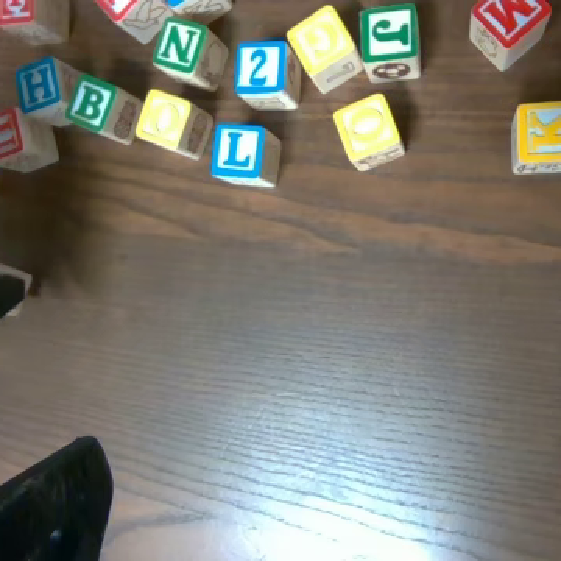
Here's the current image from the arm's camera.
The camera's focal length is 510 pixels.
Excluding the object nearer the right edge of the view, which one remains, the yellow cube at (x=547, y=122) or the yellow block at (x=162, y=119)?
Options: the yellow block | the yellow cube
the yellow block
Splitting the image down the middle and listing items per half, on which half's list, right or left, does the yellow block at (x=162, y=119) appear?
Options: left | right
left
